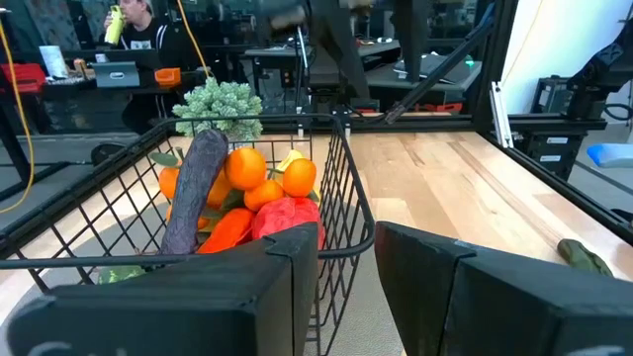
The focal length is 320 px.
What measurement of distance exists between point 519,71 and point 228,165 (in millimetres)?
3008

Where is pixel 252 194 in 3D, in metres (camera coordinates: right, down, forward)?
(-0.065, 0.013, 0.311)

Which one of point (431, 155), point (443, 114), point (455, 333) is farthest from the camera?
point (443, 114)

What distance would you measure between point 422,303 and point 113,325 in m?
0.063

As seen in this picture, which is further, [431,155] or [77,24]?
[77,24]

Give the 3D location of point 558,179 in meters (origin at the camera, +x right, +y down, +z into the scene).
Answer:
(0.395, -0.003, 0.523)

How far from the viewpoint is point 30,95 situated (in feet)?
6.665

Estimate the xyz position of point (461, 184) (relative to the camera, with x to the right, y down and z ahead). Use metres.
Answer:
(0.229, 0.006, 0.514)

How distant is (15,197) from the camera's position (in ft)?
8.031

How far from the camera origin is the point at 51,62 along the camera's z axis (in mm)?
2245

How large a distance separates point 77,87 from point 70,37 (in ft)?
4.329

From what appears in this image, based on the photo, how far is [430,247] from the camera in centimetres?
7.2

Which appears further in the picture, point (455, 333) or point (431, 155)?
point (431, 155)

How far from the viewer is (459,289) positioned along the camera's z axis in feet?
0.202

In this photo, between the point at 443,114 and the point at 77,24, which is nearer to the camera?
the point at 443,114

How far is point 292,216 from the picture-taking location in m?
0.282

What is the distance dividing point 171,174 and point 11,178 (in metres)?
3.485

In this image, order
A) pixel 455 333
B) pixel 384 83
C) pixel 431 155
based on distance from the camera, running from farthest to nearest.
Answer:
1. pixel 384 83
2. pixel 431 155
3. pixel 455 333

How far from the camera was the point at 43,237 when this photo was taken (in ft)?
1.294

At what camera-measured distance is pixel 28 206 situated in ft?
7.454

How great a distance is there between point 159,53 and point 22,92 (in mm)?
900

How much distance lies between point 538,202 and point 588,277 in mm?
493

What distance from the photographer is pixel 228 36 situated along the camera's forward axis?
2.918 metres
